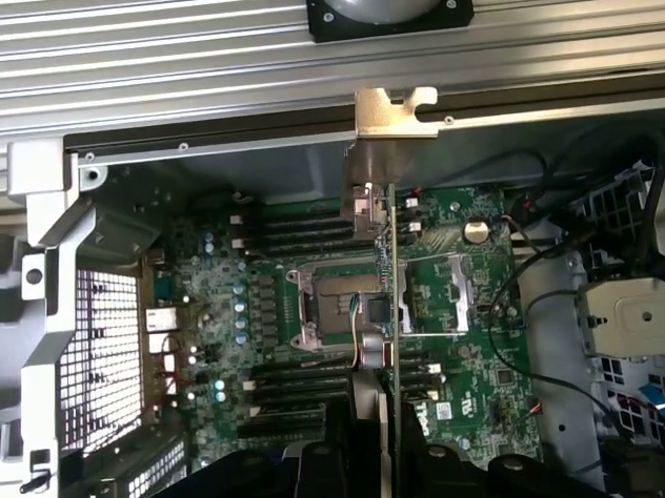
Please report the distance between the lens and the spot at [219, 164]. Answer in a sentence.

Looking through the camera, the spot at [219, 164] is about 23.9 centimeters away.

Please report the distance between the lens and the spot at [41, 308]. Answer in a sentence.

Looking through the camera, the spot at [41, 308] is about 37.1 centimeters away.

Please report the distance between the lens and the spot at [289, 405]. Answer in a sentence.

Looking through the camera, the spot at [289, 405] is about 33.6 centimeters away.

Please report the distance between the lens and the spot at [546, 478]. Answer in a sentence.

Looking through the camera, the spot at [546, 478] is about 8.9 centimeters away.

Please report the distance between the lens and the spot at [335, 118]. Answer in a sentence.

Looking through the camera, the spot at [335, 118] is about 21.5 centimeters away.

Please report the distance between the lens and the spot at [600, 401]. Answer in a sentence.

Looking through the camera, the spot at [600, 401] is about 31.3 centimeters away.

